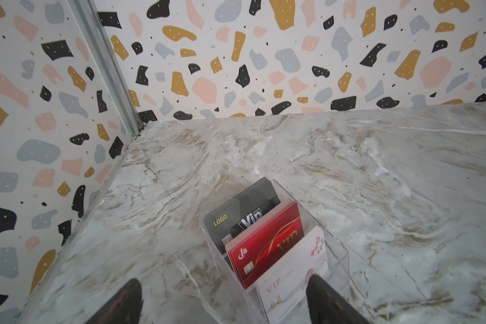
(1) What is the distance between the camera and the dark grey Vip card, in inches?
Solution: 7.7 in or so.
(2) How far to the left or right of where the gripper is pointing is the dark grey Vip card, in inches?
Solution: Close to 0.4 in to the right.
